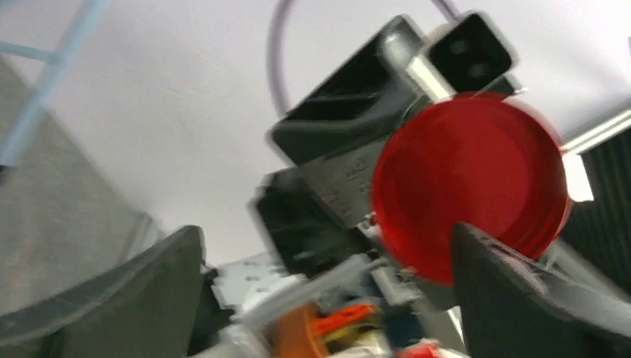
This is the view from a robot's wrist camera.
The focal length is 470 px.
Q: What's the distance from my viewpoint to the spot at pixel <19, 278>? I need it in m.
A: Around 0.487 metres.
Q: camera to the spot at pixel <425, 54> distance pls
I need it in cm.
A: Around 28.0 centimetres.
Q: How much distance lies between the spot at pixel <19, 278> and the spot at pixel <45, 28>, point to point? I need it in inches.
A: Around 15.8 inches.
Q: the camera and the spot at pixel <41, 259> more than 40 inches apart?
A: No.
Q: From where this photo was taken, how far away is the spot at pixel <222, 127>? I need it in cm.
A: Around 80.5 centimetres.
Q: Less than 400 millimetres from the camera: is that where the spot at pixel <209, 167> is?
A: No.
